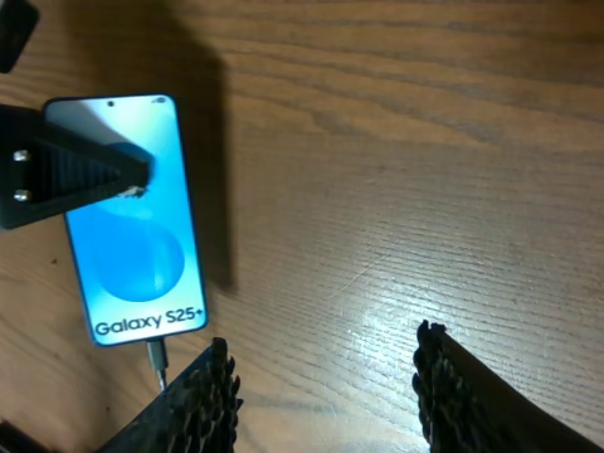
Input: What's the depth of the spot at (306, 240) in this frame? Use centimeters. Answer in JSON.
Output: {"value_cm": 26.5}
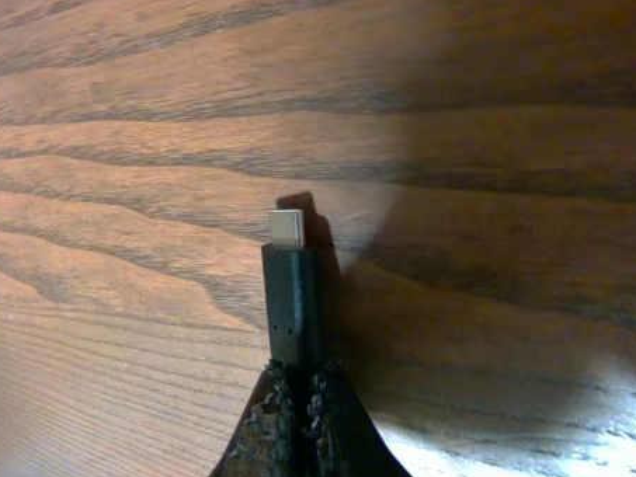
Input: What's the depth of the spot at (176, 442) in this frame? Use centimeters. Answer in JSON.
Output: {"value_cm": 13.4}
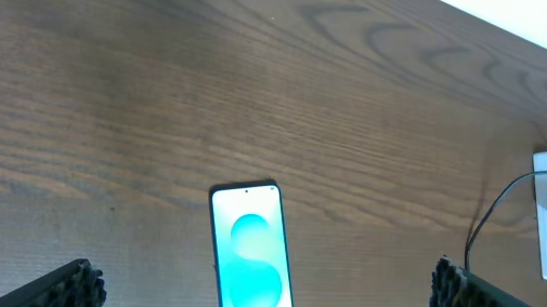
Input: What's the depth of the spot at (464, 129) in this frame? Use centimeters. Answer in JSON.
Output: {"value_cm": 52.4}
